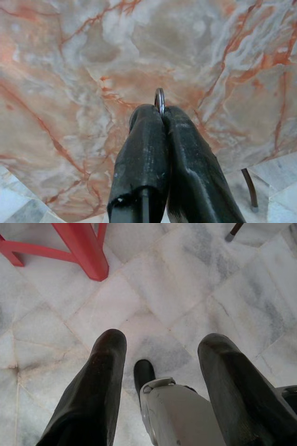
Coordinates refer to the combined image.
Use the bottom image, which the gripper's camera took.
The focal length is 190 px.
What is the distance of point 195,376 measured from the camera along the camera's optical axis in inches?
25.98

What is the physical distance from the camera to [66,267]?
662 mm

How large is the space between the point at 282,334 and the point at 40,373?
2.878ft

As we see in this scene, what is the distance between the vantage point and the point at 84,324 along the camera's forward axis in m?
0.652

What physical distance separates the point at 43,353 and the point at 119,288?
344 millimetres

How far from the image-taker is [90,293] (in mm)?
661

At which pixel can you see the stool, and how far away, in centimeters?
[87,255], 52.3 centimeters

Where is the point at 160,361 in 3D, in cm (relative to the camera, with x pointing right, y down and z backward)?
(3.6, 9.2, -65.7)

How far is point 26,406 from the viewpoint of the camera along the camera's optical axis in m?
0.629

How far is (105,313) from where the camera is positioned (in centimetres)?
65.9

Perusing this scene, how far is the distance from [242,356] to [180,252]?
2.278ft

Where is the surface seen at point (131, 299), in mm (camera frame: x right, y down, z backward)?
(-65, -127, -667)

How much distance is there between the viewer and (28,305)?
0.652 m

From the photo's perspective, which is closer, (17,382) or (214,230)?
(17,382)

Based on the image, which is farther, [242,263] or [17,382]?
[242,263]

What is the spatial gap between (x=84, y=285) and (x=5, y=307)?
0.283 m

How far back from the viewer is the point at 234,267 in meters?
0.699
